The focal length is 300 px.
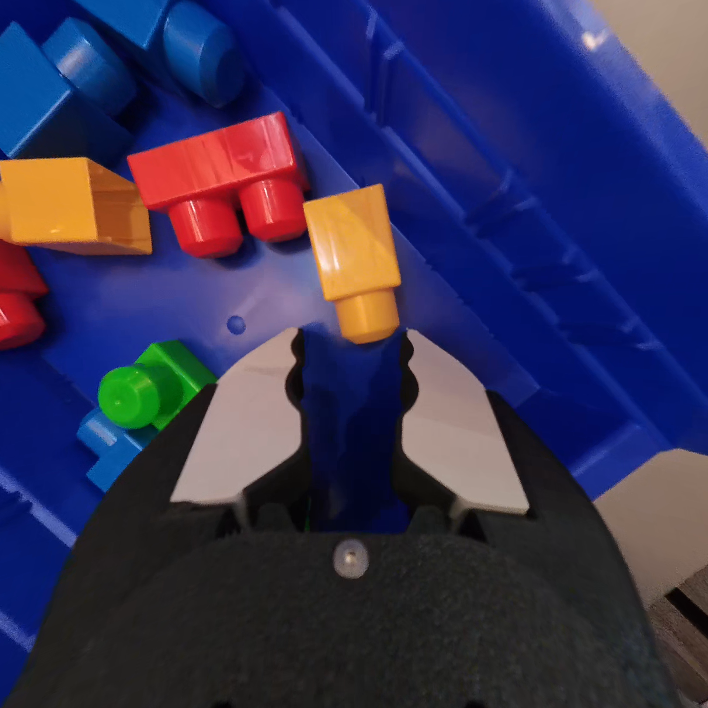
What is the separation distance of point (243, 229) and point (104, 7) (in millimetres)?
84

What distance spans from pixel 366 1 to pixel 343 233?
0.181 feet

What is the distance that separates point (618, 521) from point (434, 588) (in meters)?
0.185

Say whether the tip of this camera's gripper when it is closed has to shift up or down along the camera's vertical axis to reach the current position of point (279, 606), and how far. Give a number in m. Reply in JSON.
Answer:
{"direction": "down", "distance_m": 0.047}

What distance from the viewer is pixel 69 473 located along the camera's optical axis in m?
0.136

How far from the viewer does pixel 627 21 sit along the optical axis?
129 millimetres

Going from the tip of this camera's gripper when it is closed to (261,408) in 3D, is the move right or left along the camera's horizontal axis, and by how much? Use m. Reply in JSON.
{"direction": "left", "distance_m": 0.025}

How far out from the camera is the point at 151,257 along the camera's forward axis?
15.3 cm

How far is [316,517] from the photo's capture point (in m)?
0.169

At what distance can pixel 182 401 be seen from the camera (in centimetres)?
14.1

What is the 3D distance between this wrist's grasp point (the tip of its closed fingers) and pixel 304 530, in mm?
105

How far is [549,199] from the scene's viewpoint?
6.6 cm

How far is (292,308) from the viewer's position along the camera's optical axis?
153 mm

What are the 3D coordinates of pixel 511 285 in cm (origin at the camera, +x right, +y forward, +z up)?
(5.5, 10.3, 2.4)

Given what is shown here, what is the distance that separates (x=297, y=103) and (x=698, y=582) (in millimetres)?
1495

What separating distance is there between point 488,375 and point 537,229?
0.090m

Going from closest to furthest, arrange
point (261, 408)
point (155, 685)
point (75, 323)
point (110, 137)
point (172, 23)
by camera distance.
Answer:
point (155, 685), point (261, 408), point (172, 23), point (110, 137), point (75, 323)

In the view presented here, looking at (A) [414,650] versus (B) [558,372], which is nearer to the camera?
(A) [414,650]

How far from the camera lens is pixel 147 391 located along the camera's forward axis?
122 mm

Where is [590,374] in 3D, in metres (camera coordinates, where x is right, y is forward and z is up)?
(0.083, 0.104, -0.007)

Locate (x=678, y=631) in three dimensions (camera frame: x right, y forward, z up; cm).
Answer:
(108.6, 99.5, -92.9)

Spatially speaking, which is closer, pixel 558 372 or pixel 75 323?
pixel 558 372

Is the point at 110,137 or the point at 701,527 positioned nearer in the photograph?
the point at 110,137

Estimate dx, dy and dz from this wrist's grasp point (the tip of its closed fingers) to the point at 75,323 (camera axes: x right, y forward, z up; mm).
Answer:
(-149, 16, 7)

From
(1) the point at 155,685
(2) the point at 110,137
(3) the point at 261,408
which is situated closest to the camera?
(1) the point at 155,685

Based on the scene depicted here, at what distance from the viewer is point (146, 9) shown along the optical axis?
0.108 metres

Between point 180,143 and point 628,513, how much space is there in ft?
0.905
